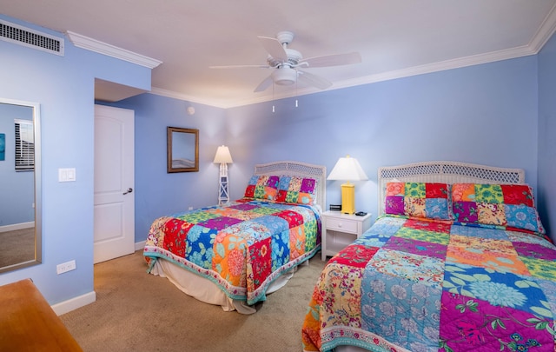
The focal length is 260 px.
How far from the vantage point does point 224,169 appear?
5223 millimetres

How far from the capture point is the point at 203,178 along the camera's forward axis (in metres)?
5.05

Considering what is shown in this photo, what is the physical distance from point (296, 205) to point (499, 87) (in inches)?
106

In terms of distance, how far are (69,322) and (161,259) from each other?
957 millimetres

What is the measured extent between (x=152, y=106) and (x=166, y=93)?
1.08ft

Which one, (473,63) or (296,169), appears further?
(296,169)

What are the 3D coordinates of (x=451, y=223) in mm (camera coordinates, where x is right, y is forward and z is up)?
(1723, 2619, -475)

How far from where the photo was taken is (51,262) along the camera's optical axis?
2.35m

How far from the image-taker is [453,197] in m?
2.76

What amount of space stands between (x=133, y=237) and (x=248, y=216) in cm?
210

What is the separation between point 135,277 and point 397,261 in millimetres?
2858

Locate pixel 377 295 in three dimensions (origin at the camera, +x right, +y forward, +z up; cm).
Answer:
(56, 149, -67)

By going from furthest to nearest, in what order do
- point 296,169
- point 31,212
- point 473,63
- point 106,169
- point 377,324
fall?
point 296,169 > point 106,169 > point 473,63 > point 31,212 > point 377,324

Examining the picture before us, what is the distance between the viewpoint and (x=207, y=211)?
3.22m

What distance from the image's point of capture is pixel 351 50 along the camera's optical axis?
2.74 meters

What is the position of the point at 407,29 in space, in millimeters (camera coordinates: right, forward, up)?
(1151, 2350, 1302)

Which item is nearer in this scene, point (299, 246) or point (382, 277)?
point (382, 277)

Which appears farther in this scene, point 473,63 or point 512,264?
point 473,63

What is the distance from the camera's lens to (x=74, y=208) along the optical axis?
2479 mm

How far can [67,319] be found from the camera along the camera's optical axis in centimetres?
229

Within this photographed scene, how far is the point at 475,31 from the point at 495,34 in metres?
0.23

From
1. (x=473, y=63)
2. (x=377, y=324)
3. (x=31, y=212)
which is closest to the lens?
(x=377, y=324)

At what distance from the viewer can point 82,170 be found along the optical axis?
8.28 feet
